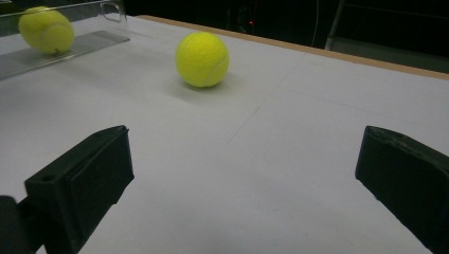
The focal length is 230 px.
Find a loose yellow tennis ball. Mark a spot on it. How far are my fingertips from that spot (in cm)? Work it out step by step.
Where the fingertips would meet: at (242, 140), depth ≈ 11.2 cm
Loose yellow tennis ball: at (202, 58), depth ≈ 25.4 cm
Ahead = object depth - fingertip depth = 25.4 - 11.2 = 14.2 cm
Right of the fingertips ≈ -3.2 cm
Down from the fingertips ≈ -8.2 cm
Distance = √(ahead² + right² + down²) = √(14.2² + (-3.2)² + (-8.2)²) = 16.7 cm
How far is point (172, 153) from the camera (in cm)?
20.0
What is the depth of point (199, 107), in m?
0.260
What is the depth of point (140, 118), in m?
0.240
